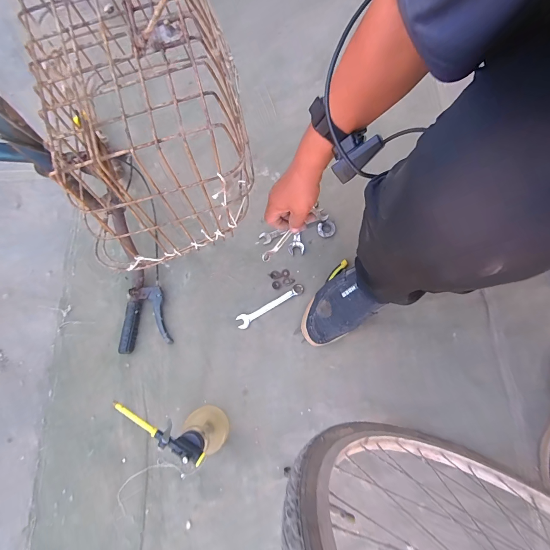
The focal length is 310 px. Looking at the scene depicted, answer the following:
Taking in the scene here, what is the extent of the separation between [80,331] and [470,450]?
2.532ft

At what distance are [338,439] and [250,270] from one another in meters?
0.367

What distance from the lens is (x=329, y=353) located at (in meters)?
0.621

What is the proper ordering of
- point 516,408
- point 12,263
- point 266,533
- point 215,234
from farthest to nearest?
point 12,263
point 516,408
point 266,533
point 215,234

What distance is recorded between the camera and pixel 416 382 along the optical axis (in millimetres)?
614

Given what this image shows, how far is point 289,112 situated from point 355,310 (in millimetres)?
506

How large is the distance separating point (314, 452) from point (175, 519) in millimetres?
345

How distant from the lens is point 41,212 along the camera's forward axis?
706 mm

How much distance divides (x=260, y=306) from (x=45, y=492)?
497mm

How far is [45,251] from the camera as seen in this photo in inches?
26.55

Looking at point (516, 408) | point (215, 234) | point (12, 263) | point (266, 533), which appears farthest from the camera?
point (12, 263)

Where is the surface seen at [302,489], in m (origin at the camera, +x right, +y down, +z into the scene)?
(0.026, 0.201, 0.290)

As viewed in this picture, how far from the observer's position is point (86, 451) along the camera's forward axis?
1.841ft

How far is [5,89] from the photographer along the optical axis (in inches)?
32.90

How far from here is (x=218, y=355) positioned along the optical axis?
0.613m

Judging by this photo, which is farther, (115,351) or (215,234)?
(115,351)

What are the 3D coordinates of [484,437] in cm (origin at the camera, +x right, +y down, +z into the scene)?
(38.2, 29.6, 56.4)

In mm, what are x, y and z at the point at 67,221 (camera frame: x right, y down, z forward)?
(-467, -121, 696)

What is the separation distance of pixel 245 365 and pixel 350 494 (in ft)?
0.974

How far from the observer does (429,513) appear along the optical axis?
19.56 inches

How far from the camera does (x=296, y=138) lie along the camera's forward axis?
731 mm

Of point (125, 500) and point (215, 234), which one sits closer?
point (215, 234)

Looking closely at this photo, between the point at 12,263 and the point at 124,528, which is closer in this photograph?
the point at 124,528
